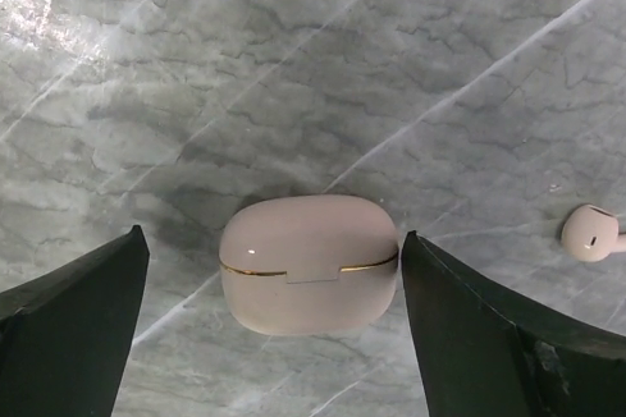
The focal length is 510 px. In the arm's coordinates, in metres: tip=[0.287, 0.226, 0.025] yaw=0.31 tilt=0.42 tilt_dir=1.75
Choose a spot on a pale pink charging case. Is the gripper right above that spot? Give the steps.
Pale pink charging case: pixel (307, 261)
Spot straight below the gripper: (271, 247)
Offset right in the image ≈ 0.010 m
Offset up in the image ≈ 0.001 m
Image right, in the arm's axes = (cos(yaw), sin(yaw)) = (cos(0.31), sin(0.31)) = (0.952, 0.305)
Image up, in the arm's axes = (-sin(yaw), cos(yaw)) = (-0.305, 0.952)
Move = offset right × image right + offset up × image up = 0.010 × (0.952, 0.305) + 0.001 × (-0.305, 0.952) = (0.009, 0.004) m
New position = tip + move = (0.287, 0.226) + (0.009, 0.004) = (0.296, 0.230) m
Distance to move = √(0.009² + 0.004²) = 0.010 m
Lined up (within 0.02 m)? 0.010 < 0.02, so yes
